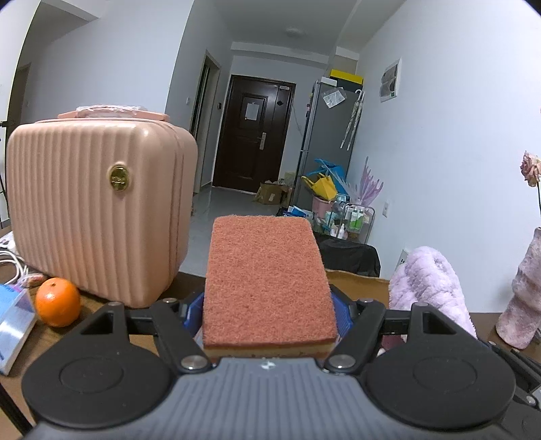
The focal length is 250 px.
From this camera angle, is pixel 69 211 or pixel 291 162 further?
pixel 291 162

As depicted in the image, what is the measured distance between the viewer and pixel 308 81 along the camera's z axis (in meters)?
3.938

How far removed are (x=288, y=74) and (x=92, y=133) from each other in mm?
4552

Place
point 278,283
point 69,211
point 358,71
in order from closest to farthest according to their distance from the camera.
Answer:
point 278,283
point 69,211
point 358,71

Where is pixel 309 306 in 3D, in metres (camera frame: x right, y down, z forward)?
(0.020, 0.040, 0.120)

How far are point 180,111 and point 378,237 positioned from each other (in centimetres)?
242.0

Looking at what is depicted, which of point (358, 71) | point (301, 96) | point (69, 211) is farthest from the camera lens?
point (301, 96)

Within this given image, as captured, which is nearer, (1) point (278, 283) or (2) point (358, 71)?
(1) point (278, 283)

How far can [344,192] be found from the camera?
7.297 ft

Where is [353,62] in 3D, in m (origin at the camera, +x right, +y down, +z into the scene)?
(1.164, -2.248, 2.809)

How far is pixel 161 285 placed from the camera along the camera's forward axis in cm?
29.2

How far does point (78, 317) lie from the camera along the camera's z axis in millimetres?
241

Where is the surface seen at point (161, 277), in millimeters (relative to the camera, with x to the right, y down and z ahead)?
(-133, 63, 289)

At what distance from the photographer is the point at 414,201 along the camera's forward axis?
4.136ft

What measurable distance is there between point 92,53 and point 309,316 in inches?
134.77

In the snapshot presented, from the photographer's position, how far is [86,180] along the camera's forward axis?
0.224 m

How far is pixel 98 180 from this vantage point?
0.224 meters

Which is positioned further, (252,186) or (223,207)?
(252,186)

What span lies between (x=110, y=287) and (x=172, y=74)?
2.485 m

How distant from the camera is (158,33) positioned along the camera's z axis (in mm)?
1863

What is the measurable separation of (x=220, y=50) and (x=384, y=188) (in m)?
3.213

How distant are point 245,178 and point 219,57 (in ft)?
7.298

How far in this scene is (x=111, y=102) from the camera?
6.878 feet
